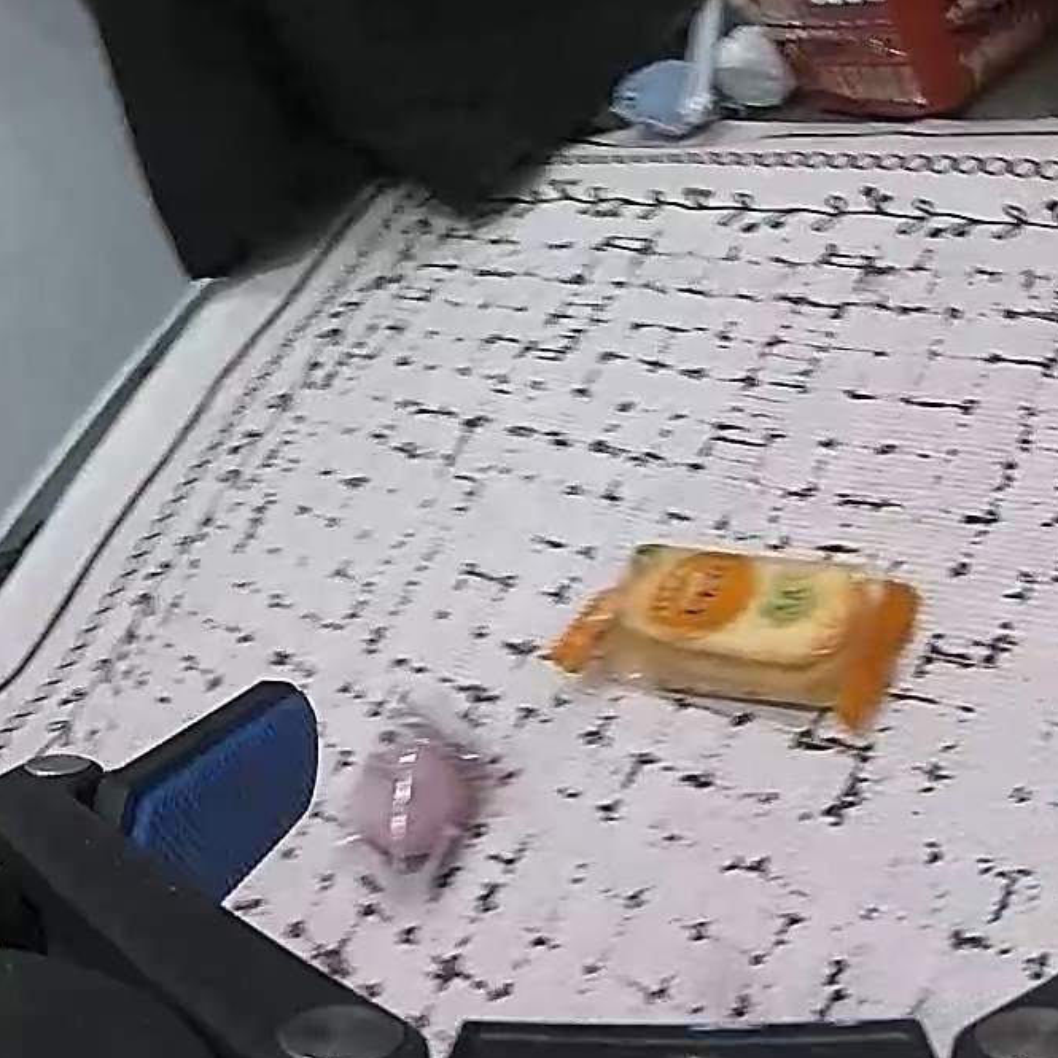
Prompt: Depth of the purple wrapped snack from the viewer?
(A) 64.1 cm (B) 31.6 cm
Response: (B)

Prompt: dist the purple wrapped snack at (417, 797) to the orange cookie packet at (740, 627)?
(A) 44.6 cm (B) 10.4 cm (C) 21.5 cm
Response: (B)

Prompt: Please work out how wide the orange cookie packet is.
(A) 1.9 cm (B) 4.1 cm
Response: (B)

